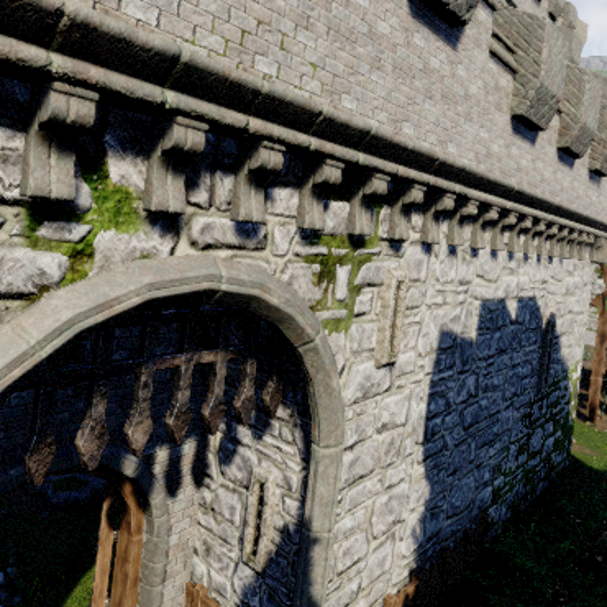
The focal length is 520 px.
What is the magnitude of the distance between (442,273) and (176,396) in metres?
5.18

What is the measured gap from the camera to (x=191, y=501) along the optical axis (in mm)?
9363

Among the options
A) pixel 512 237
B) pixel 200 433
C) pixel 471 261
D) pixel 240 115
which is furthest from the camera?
pixel 512 237

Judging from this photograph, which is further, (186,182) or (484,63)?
(484,63)

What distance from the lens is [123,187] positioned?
4.62 m

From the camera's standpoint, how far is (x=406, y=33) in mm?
6357

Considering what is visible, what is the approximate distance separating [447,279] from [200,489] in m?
5.57

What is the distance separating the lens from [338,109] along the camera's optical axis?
569 cm

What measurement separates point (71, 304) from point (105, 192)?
964 mm

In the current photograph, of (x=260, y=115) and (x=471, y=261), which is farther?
(x=471, y=261)

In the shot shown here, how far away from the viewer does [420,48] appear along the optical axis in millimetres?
6659

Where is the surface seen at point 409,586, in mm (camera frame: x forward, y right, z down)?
(9941, 1934, 4953)

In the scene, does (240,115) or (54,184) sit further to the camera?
(240,115)

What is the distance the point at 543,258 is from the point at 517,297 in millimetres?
1918

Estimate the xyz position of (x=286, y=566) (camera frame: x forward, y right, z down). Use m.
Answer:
(8.17, -0.20, 3.72)

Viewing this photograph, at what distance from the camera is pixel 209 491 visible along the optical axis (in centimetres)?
932

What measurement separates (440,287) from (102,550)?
6.89 m

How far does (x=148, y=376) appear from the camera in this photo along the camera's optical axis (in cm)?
594

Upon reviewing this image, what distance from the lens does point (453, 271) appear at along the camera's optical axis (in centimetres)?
962

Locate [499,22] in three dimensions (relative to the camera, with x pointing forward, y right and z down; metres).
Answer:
(9.22, 3.78, -5.42)

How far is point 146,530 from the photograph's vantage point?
8.79m

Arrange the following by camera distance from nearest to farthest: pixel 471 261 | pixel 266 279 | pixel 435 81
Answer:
pixel 266 279 → pixel 435 81 → pixel 471 261

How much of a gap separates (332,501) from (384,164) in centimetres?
456
